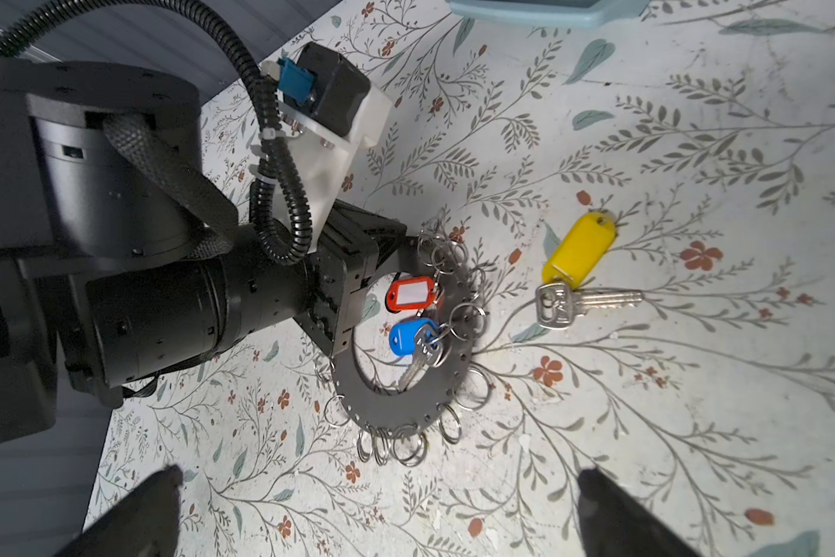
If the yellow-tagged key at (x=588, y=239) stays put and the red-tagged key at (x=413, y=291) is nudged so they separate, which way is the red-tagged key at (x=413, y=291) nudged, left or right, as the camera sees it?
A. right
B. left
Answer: B
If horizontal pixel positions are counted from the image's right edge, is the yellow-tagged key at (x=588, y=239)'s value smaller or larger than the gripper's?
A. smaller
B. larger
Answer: A
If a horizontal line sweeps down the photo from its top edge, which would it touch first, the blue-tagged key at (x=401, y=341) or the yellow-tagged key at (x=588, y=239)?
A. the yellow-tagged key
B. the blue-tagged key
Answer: A
